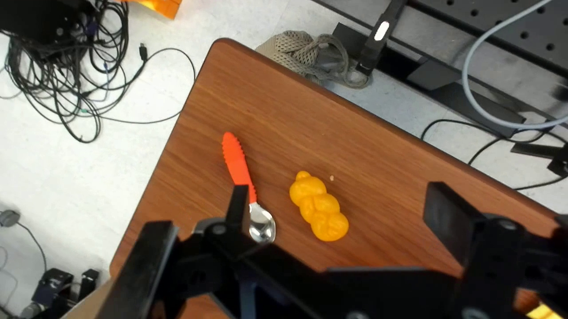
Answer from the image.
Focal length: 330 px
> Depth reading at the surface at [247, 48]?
0.368 metres.
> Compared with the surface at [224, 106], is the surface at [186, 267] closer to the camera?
Yes.
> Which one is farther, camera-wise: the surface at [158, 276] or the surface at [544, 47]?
The surface at [544, 47], it's more distant.
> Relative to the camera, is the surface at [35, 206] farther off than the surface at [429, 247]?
Yes.
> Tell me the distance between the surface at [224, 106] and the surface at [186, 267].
Looks like 0.286 metres.
